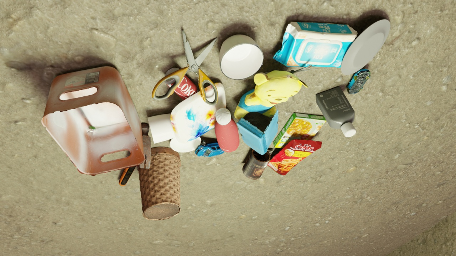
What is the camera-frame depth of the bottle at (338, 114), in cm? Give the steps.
Opposite edges: (325, 90), (351, 136)
Real size across the line of sight ≈ 16.9 cm
Size in the image = √((351 - 325)² + (136 - 90)²) = 53 px
Focal length ≈ 330 px
Distance from the camera = focal length × real size / size in the image = 330 × 16.9 / 53 = 105.2 cm
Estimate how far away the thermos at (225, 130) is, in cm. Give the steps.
Opposite edges: (220, 108), (230, 152)
Real size across the line of sight ≈ 14.1 cm
Size in the image = √((230 - 220)² + (152 - 108)²) = 45 px
Distance from the camera = focal length × real size / size in the image = 330 × 14.1 / 45 = 103.4 cm
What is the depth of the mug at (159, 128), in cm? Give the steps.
Opposite edges: (158, 115), (164, 141)
Real size across the line of sight ≈ 8.3 cm
Size in the image = √((164 - 158)² + (141 - 115)²) = 27 px
Distance from the camera = focal length × real size / size in the image = 330 × 8.3 / 27 = 101.4 cm
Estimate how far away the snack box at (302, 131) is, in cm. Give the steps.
Opposite edges: (274, 147), (325, 119)
Real size across the line of sight ≈ 21.4 cm
Size in the image = √((325 - 274)² + (147 - 119)²) = 58 px
Distance from the camera = focal length × real size / size in the image = 330 × 21.4 / 58 = 121.8 cm
